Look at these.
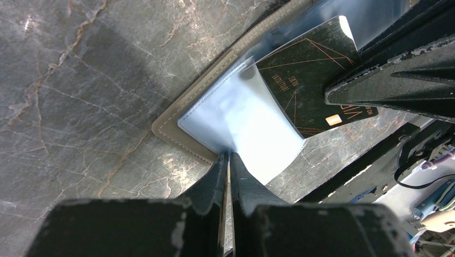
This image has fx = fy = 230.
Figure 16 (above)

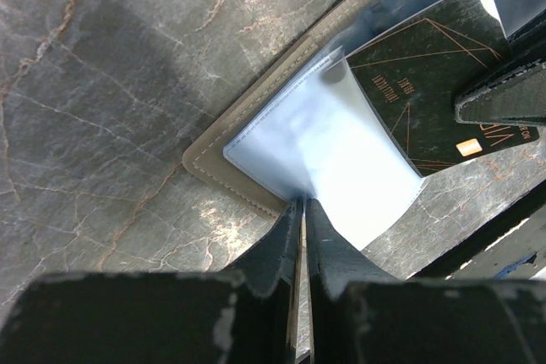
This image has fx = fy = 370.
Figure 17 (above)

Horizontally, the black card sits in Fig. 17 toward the right.
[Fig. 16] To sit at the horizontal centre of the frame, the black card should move left.
